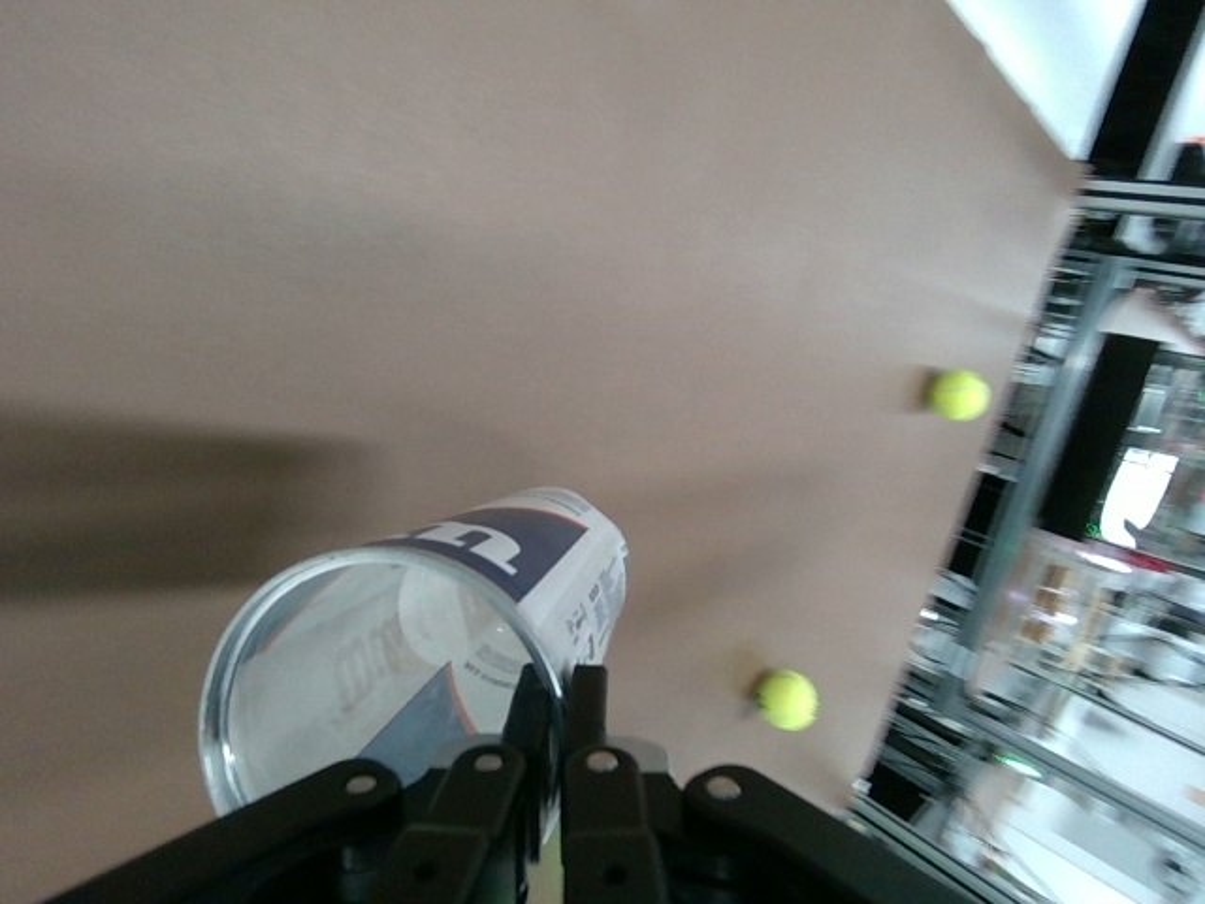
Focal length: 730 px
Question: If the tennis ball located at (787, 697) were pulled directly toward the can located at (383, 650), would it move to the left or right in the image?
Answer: Left

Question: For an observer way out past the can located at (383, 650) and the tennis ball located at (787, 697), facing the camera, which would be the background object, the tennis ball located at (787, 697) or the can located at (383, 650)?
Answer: The can

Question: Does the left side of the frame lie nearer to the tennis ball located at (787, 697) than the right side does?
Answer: No

